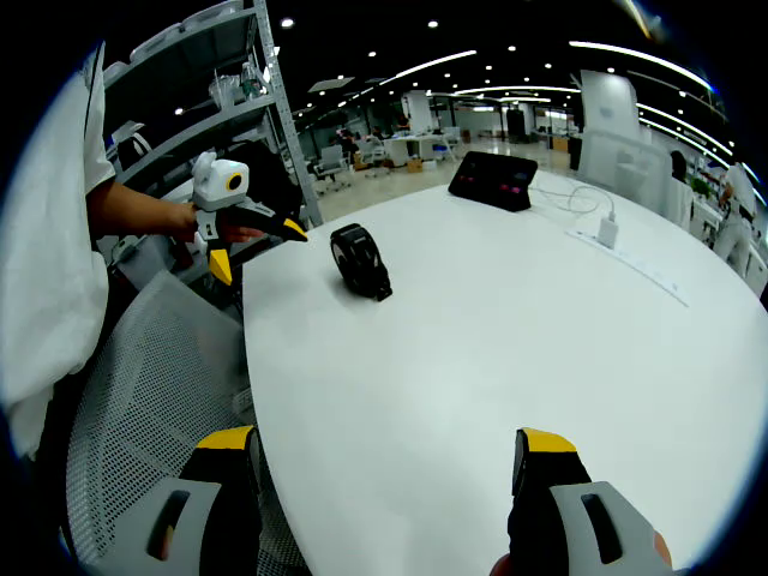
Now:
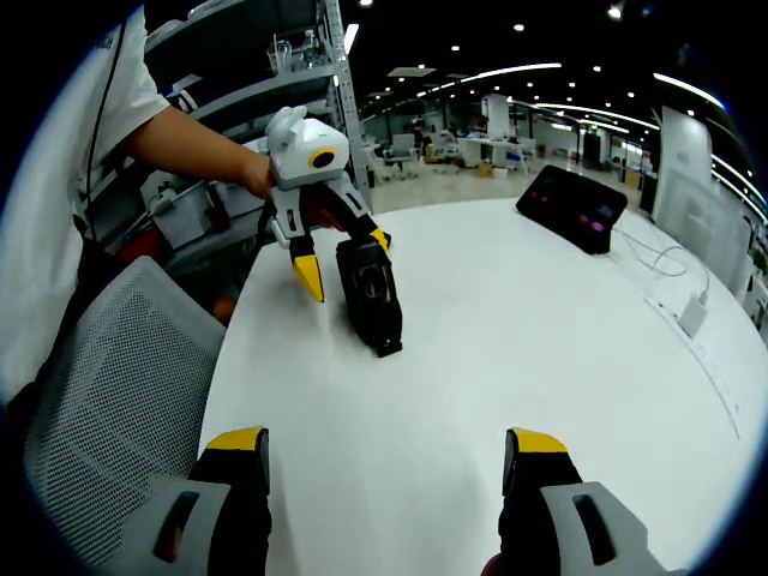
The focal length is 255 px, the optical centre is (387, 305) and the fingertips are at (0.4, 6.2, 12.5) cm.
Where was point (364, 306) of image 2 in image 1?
[362, 268]
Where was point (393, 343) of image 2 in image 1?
[385, 292]
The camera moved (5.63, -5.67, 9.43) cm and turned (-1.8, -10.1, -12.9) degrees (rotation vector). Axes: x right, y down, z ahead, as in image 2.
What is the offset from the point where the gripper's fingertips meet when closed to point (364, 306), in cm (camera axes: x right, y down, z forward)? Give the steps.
Match in image 1: (362, 268)
Lens distortion: small
Corrected for the turn = (362, 268) rotated by (1.8, 10.1, 12.9) degrees = (417, 260)
Parallax in x = 417 − 364 = 53 px
Pixels from centre = 417 − 387 = 30 px
Depth = (focal length × move right − pixels from centre × move ahead) / parallax = (255 × 5.63 − 30 × 9.43) / 53 = (1435.65 − 282.9) / 53 = 1152.75 / 53 = 21.8 cm
Right of the camera = (x − centre x) × depth / focal length = (364 − 387) × 21.8 / 255 = -2.0 cm
Down from the camera = (y − centre y) × depth / focal length = (306 − 305) × 21.8 / 255 = 0.1 cm
Offset = (right, down, depth) − fingertips = (-2.0, 0.1, 21.8) − (0.4, 6.2, 12.5) = (-2.4, -6.1, 9.3) cm
Between the fingers? no
